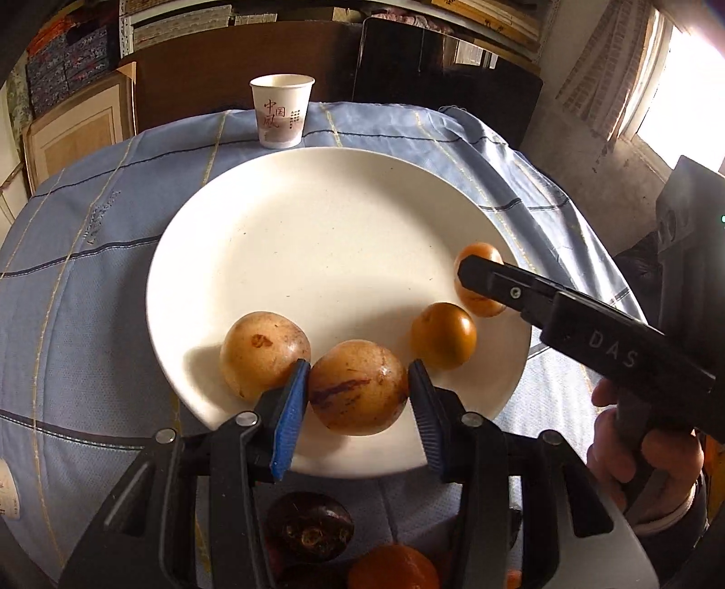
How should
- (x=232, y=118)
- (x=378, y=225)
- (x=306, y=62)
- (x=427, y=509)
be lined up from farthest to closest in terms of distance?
(x=306, y=62) > (x=232, y=118) > (x=378, y=225) > (x=427, y=509)

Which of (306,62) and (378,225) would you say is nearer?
(378,225)

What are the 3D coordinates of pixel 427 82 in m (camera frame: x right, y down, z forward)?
(0.284, -0.881, 0.859)

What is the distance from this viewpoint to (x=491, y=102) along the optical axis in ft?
3.152

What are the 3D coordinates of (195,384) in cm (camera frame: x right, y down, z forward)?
(-7.7, 4.1, 11.1)

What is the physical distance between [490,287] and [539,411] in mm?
119

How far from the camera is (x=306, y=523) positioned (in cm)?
9.3

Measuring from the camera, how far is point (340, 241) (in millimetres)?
211

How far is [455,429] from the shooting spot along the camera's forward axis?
7.3cm

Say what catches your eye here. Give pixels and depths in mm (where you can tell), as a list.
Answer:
- small orange-brown fruit (443,335): 139 mm
- dark mangosteen (308,528): 92 mm
- paper cup (282,111): 244 mm
- white plate (317,236): 209 mm
- orange (391,567)

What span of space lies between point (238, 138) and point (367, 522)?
1.320 ft

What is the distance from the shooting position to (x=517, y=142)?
3.757ft

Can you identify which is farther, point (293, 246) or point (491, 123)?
point (491, 123)

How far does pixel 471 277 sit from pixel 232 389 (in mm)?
132

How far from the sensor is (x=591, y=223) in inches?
39.63

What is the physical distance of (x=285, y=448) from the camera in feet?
0.248

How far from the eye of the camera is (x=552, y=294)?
0.096m

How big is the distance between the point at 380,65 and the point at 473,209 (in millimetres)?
973
